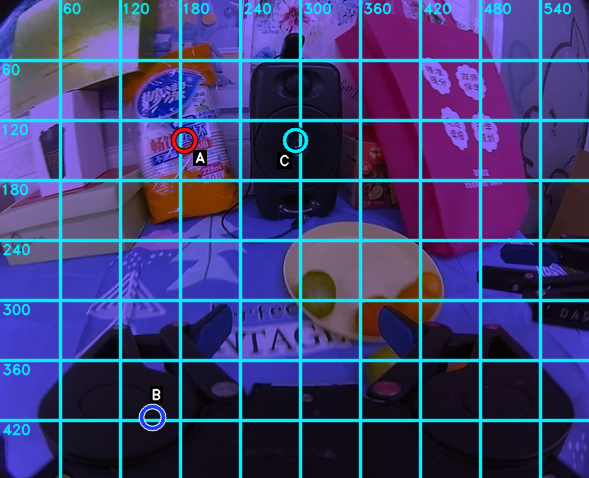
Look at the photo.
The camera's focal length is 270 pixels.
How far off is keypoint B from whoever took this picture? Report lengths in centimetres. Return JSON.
{"value_cm": 4.3}

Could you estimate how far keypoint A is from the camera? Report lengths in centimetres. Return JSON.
{"value_cm": 35.0}

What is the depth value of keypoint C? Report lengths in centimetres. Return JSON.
{"value_cm": 34.8}

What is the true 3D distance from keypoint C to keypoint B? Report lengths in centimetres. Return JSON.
{"value_cm": 35.2}

